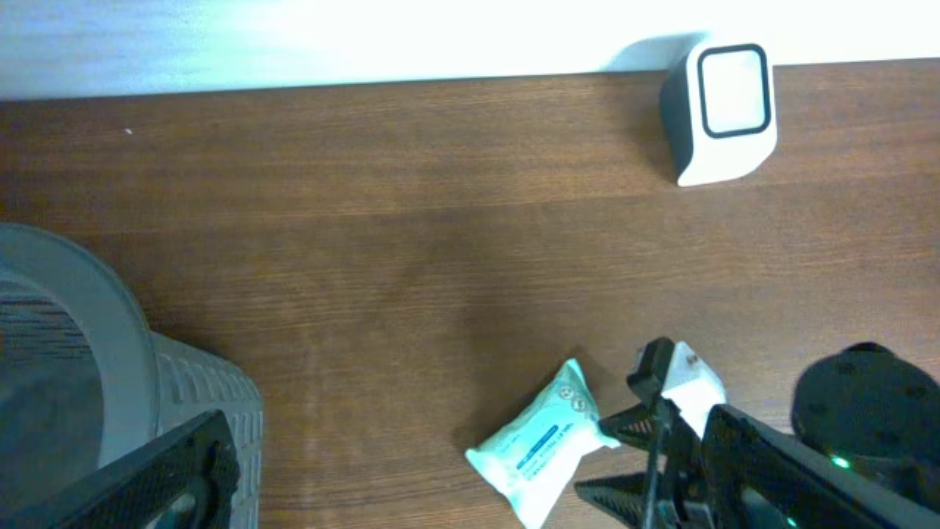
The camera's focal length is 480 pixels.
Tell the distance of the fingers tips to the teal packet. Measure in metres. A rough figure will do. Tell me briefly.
0.35 metres away.

